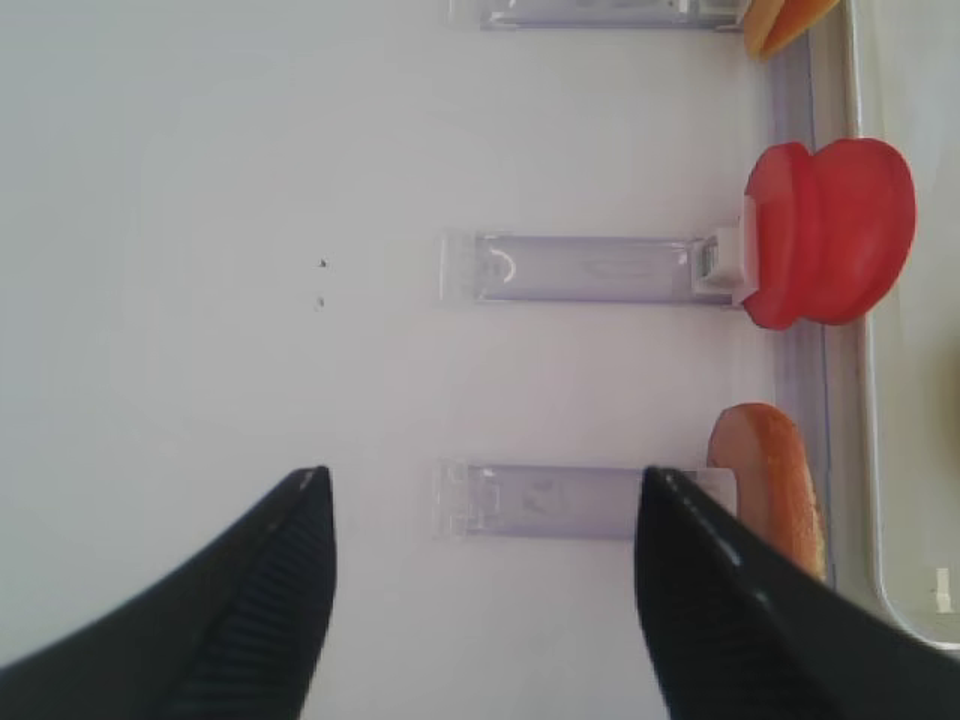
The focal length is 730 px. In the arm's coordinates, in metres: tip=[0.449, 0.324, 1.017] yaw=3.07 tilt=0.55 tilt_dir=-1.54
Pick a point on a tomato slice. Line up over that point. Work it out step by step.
Tomato slice: at (782, 186)
Spot straight below the gripper: (513, 468)
Gap right in the picture ≈ 0.112 m
Gap up in the picture ≈ 0.113 m
Picture right, in the arm's axes = (cos(yaw), sin(yaw)) = (cos(3.07), sin(3.07)) = (-0.997, 0.072)
Picture up, in the arm's axes = (-sin(yaw), cos(yaw)) = (-0.072, -0.997)
Move = gap right · picture right + gap up · picture up = 0.112 · (-0.997, 0.072) + 0.113 · (-0.072, -0.997) = (-0.120, -0.105) m
Goal = tip + move = (0.449, 0.324) + (-0.120, -0.105) = (0.329, 0.219) m
Length of the move = √((-0.120)² + (-0.105)²) = 0.159 m
Lined up before the move (within 0.02 m)? 0.159 ≥ 0.02, so no
